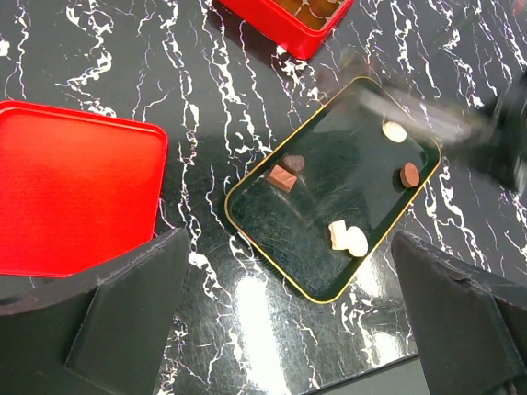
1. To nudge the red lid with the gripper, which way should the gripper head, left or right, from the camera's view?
left
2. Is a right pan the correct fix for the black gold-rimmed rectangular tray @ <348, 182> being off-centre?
yes
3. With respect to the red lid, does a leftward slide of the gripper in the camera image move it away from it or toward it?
toward it
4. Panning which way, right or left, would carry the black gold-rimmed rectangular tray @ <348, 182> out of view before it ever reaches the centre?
left
